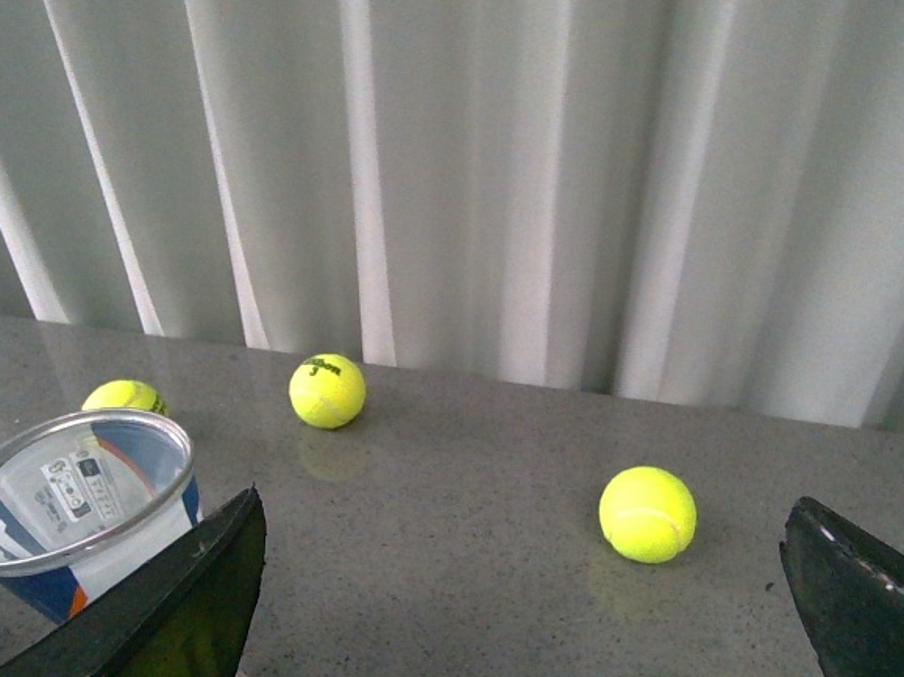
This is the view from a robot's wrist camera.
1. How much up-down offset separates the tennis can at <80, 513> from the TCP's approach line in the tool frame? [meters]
down: 0.103 m
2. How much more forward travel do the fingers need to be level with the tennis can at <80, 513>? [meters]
0.108 m
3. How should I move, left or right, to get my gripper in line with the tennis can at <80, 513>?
left
